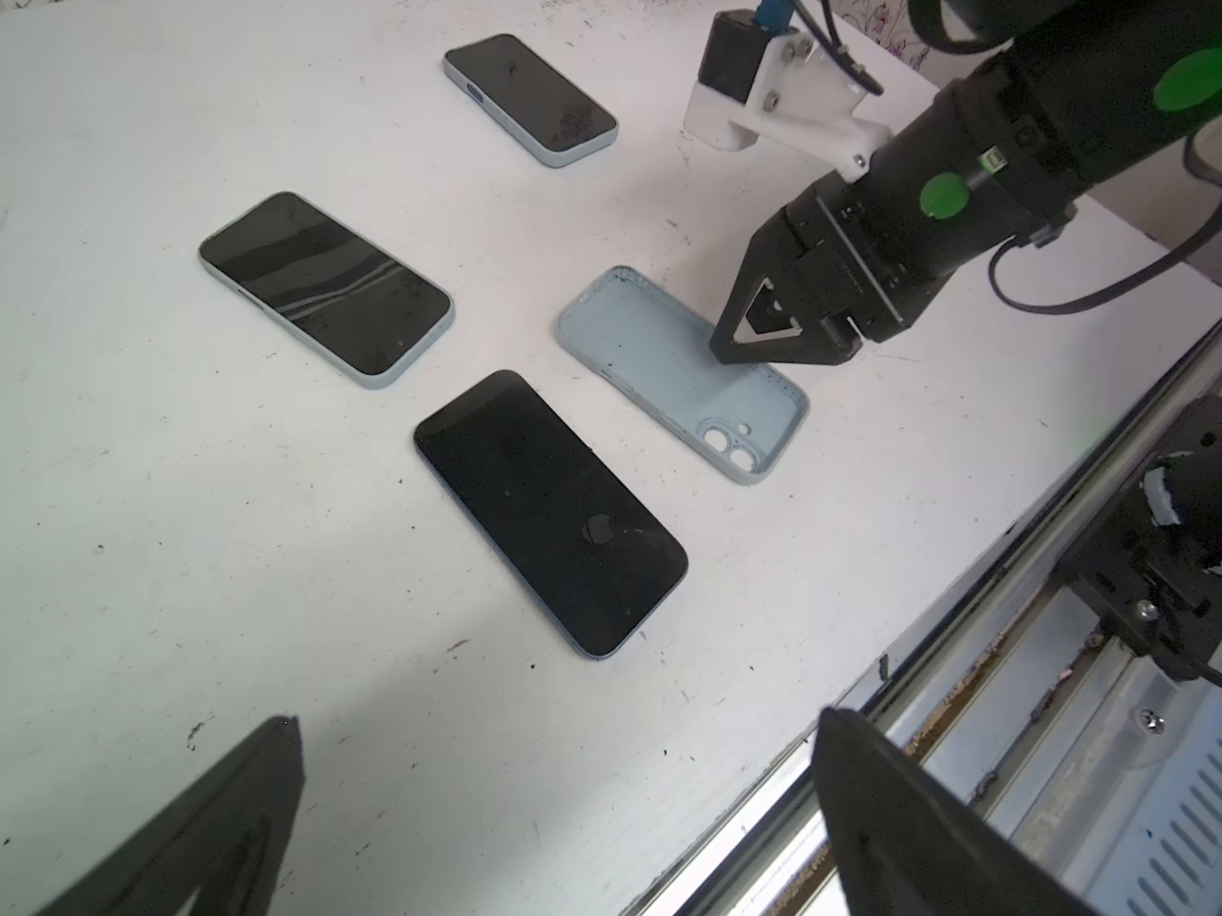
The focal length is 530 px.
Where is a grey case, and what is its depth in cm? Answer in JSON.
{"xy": [627, 329], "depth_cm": 33.3}
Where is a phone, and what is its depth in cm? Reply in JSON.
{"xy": [574, 532], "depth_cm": 26.6}
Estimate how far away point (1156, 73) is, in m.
0.15
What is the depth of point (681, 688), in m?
0.24
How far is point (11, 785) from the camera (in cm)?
20.4
